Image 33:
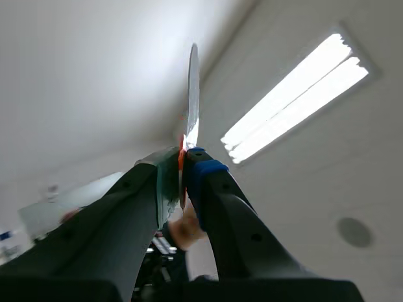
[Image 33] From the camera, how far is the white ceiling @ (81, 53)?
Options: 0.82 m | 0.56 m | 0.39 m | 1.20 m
1.20 m
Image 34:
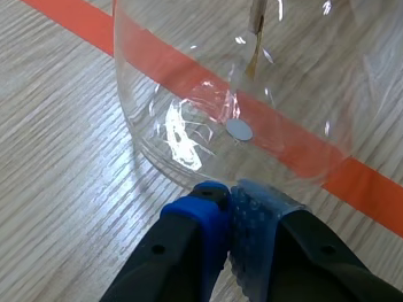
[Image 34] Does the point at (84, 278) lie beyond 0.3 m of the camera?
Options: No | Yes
No
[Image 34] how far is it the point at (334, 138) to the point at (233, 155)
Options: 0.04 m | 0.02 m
0.04 m
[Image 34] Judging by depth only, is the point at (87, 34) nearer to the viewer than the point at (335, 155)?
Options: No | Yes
No
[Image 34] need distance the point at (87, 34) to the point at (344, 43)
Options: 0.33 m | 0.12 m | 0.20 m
0.12 m
